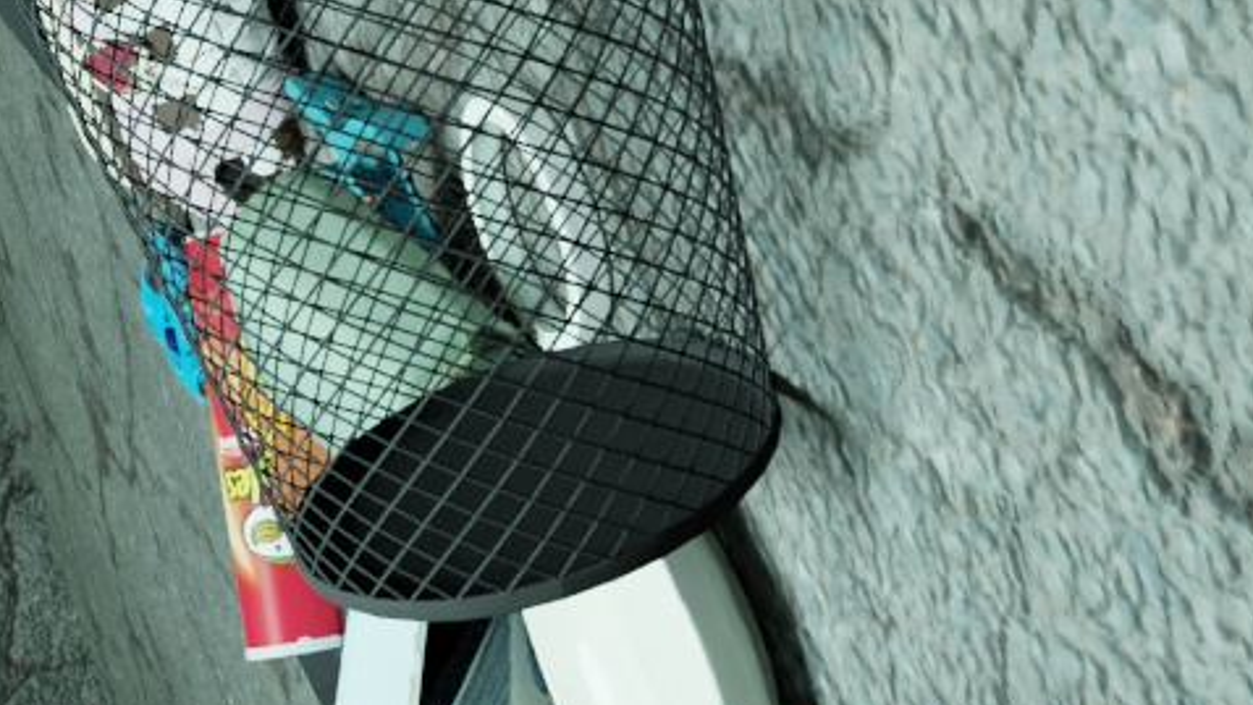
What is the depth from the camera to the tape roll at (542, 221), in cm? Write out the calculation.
Opposite edges: (483, 92), (580, 346)
Physical size parallel to the image plane ≈ 9.3 cm
Apparent size = √((580 − 483)² + (346 − 92)²) = 272 px
Focal length ≈ 2410 px
Distance = focal length × physical size ÷ apparent size = 2410 × 9.3 ÷ 272 = 82.4 cm
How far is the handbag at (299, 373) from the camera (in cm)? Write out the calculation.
Opposite edges: (339, 184), (272, 505)
Physical size parallel to the image plane ≈ 15.0 cm
Apparent size = √((339 − 272)² + (505 − 184)²) = 328 px
Distance = focal length × physical size ÷ apparent size = 2410 × 15.0 ÷ 328 = 110.2 cm
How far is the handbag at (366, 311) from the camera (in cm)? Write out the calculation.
Opposite edges: (246, 196), (446, 388)
Physical size parallel to the image plane ≈ 10.3 cm
Apparent size = √((446 − 246)² + (388 − 196)²) = 277 px
Distance = focal length × physical size ÷ apparent size = 2410 × 10.3 ÷ 277 = 89.6 cm
